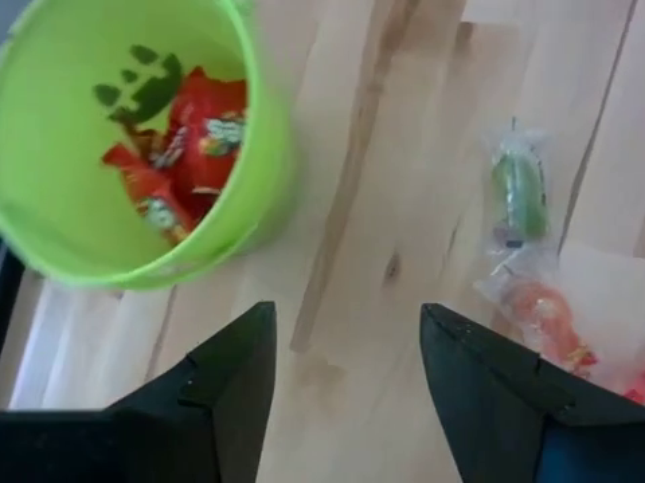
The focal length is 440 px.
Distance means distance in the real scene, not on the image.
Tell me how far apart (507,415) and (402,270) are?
0.19 meters

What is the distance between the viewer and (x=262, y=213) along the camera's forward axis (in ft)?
0.65

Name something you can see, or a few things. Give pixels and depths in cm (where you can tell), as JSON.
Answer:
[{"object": "green sweet", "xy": [519, 188], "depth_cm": 24.5}, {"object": "green cup", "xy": [118, 134]}]

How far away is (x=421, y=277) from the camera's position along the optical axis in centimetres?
25.6

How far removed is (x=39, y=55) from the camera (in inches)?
8.39

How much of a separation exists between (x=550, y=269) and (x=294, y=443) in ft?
0.59

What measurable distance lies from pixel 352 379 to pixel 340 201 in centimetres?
10.8

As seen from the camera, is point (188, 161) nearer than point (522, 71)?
Yes

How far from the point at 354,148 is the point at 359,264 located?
7.3 cm

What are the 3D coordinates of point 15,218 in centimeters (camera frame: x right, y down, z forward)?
(-14.5, -1.1, 19.9)

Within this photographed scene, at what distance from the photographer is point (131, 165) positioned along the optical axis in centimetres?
21.9

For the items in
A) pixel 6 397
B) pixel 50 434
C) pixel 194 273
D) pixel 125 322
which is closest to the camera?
pixel 50 434

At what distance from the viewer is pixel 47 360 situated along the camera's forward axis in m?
0.32

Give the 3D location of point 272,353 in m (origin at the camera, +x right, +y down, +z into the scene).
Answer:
(-0.011, 0.025, 0.096)

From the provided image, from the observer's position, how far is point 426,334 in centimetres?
10.3

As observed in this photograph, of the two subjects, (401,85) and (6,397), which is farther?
(6,397)

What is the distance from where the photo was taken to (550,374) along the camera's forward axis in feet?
0.23

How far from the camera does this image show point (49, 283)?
328mm
